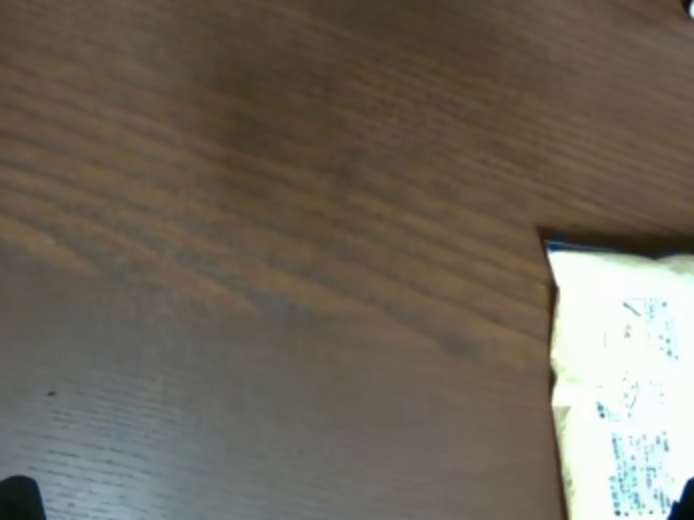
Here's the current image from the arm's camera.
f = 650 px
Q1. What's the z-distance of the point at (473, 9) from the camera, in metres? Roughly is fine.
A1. 0.32m

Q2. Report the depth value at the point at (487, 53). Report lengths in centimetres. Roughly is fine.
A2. 32cm

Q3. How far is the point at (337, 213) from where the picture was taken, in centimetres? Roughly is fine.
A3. 31cm

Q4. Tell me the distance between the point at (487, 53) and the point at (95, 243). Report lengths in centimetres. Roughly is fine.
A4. 21cm

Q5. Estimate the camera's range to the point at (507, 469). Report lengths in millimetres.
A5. 316mm

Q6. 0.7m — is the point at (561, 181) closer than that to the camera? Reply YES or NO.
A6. YES

